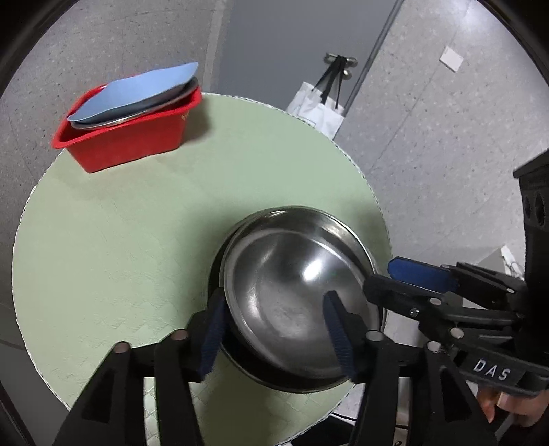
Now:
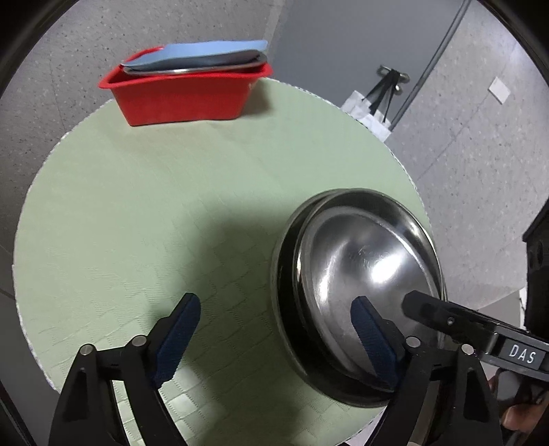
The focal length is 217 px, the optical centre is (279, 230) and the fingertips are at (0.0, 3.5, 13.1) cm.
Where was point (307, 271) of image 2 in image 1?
[230, 296]
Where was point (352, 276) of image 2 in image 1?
[287, 284]
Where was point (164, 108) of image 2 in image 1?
[113, 154]
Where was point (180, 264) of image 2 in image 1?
[145, 295]
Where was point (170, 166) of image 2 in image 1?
[125, 208]
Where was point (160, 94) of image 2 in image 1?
[107, 143]
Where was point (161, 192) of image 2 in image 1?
[120, 233]
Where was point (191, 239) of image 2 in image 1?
[150, 271]
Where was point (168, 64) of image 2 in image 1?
[108, 114]
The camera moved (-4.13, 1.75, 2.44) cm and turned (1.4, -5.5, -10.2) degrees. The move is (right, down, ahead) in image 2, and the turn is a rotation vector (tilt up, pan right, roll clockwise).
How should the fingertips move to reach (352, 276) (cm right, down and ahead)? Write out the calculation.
Same point in image 1: (287, 284)
Lens distortion: too large to triangulate
Depth by eye ≈ 18.4 cm
Right of the camera ≈ 6.5 cm
Down from the camera ≈ 4.0 cm
From the fingertips = (right, down, depth) − fingertips = (6.5, 4.0, 18.4) − (0.0, 3.5, 13.1) = (6.5, 0.5, 5.3) cm
Would the fingertips close on that exact spot? no
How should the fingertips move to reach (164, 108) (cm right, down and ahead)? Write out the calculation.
Same point in image 1: (113, 154)
Lens distortion: too large to triangulate
Depth by eye ≈ 21.5 cm
Right of the camera ≈ -14.7 cm
Down from the camera ≈ -15.5 cm
From the fingertips = (right, down, depth) − fingertips = (-14.7, -15.5, 21.5) − (0.0, 3.5, 13.1) = (-14.7, -19.0, 8.4) cm
Would the fingertips close on that exact spot? no
